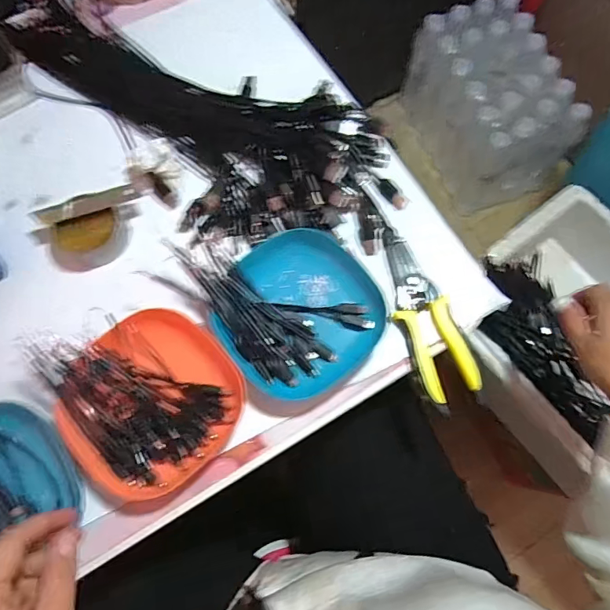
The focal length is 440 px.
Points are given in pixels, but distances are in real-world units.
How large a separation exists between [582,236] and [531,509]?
1.554 feet

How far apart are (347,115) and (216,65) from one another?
16.7cm

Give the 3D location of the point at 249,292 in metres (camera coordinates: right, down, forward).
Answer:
(-0.051, -0.011, 0.406)

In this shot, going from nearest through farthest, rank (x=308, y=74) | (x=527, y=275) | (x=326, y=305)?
1. (x=326, y=305)
2. (x=308, y=74)
3. (x=527, y=275)

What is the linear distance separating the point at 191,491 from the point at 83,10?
1.789 feet

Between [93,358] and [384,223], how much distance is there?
294 mm

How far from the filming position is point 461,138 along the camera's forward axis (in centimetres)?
88.9

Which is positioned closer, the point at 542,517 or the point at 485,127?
the point at 542,517

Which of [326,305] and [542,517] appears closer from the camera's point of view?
[326,305]

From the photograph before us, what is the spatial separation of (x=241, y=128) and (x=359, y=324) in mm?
239

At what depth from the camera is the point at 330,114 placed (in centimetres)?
47.2

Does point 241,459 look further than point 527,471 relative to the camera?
No

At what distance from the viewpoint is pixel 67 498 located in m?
0.371

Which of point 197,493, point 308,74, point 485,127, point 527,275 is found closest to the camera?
point 197,493

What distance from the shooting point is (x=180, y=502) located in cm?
36.7

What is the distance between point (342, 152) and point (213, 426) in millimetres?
286

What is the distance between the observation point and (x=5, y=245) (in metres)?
0.448

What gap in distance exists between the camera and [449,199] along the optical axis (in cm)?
99.2

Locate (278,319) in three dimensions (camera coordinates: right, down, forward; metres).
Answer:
(-0.024, 0.013, 0.405)

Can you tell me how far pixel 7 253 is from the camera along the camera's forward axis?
0.445 meters

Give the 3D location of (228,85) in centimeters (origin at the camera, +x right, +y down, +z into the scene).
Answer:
(-8.4, -24.1, 50.2)

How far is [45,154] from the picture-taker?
0.486 m

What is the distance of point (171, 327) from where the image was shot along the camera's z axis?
39.8 centimetres
